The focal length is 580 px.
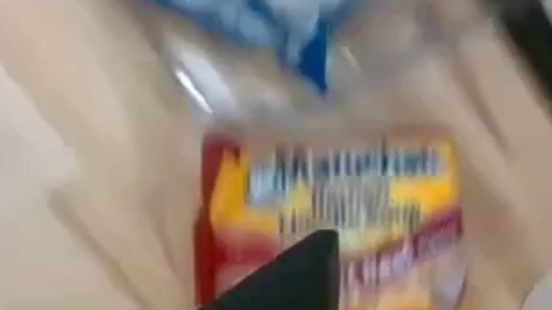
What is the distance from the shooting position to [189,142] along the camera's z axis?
0.276m

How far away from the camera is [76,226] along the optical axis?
0.866ft

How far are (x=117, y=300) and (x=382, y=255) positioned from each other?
11.6cm

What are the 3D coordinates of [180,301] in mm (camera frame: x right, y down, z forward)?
(-39, 63, 266)

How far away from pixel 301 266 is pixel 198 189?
18.9 cm

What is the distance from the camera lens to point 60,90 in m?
0.271

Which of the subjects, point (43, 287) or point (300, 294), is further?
point (43, 287)

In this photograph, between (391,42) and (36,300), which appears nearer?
(36,300)

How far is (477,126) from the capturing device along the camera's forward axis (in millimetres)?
301

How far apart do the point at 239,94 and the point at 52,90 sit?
3.02 inches

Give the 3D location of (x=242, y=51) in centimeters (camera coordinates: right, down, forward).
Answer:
(-1.4, -4.9, 28.6)

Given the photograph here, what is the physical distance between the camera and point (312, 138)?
0.932 ft

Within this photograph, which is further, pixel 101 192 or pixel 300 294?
pixel 101 192

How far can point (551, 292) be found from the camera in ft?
0.962

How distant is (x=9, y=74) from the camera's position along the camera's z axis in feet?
0.883

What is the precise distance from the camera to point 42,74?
0.271 m

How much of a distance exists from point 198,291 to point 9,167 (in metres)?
0.091

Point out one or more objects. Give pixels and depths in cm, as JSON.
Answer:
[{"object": "red-brown packet", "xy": [373, 217], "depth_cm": 27.9}]
